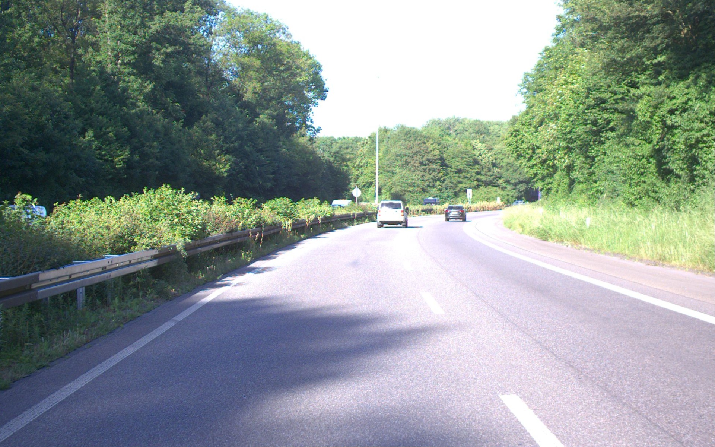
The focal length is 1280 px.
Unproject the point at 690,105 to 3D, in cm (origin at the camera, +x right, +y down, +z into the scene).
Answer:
(1233, -413, 4693)

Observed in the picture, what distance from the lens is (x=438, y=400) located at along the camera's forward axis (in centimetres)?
992

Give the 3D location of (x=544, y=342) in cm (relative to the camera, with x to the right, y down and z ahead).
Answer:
(212, 137, 1427)

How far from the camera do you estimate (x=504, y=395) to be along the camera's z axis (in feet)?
33.3

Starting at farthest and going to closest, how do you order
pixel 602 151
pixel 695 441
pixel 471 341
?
pixel 602 151 > pixel 471 341 > pixel 695 441

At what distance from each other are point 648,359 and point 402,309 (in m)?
5.93

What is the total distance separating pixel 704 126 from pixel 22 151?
3952 cm

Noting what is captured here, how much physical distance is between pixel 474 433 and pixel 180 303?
37.1ft

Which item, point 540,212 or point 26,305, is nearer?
point 26,305

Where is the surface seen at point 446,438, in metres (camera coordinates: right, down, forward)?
(0.60, 1.43, 8.37)

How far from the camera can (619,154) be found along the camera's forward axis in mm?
67659

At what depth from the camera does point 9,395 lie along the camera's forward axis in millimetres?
10089

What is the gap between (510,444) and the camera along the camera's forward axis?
822cm

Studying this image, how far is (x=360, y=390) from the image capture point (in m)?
10.5

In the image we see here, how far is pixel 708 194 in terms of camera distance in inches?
1820

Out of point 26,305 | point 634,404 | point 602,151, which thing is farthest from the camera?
point 602,151

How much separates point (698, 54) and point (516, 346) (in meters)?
36.1

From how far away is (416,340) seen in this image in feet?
47.2

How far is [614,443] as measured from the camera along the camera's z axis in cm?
821

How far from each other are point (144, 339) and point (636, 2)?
122 feet

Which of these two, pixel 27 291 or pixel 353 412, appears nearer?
pixel 353 412

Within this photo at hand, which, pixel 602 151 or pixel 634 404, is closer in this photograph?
pixel 634 404

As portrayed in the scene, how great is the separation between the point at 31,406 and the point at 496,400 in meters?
3.54
